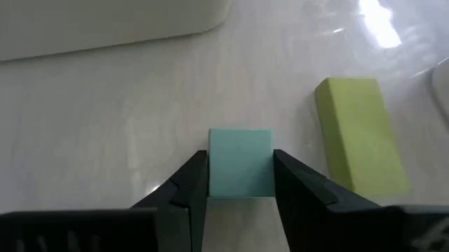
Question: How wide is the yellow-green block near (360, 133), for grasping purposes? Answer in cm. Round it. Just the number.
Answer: 3

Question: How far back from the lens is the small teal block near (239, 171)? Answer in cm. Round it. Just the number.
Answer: 9

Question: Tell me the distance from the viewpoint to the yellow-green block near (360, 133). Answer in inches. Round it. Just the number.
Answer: 4

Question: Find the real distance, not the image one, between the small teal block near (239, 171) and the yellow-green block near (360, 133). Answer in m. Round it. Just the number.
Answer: 0.07

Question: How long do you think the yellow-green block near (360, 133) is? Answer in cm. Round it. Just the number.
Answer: 6

